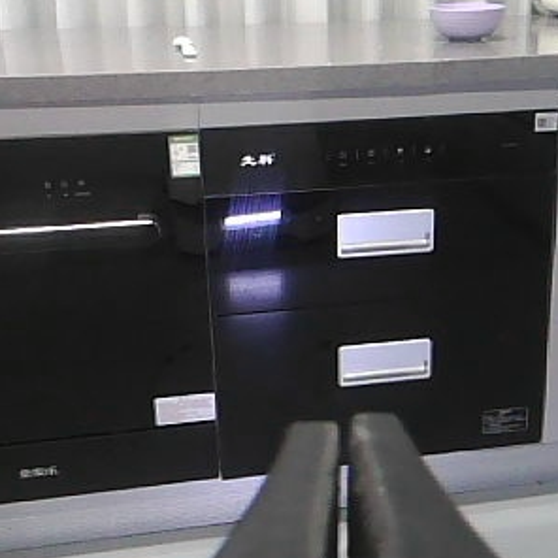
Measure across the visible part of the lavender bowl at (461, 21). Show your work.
True span ≈ 11.9 cm
Endpoints: (432, 21), (502, 21)
Apparent span = 502 - 432 = 70 px
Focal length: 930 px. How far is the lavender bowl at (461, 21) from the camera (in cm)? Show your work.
Depth = focal length · true span / apparent span = 930 · 11.9 / 70 = 158.1 cm
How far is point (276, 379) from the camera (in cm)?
156.2
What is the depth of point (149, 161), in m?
1.396
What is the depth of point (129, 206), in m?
1.414
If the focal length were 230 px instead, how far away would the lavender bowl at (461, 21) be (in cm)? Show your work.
Depth = focal length · true span / apparent span = 230 · 11.9 / 70 = 39.1 cm
